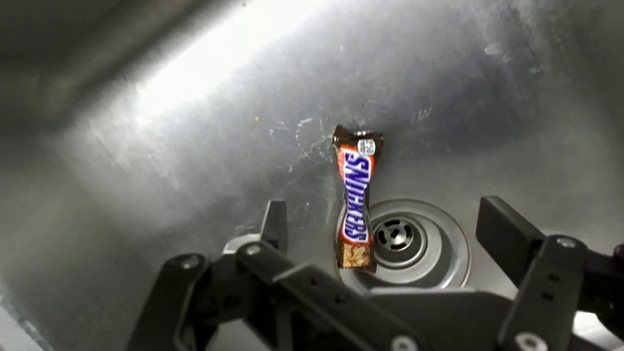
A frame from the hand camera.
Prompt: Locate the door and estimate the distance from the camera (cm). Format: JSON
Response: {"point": null, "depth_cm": null}

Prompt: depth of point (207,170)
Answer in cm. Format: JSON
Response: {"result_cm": 29.6}

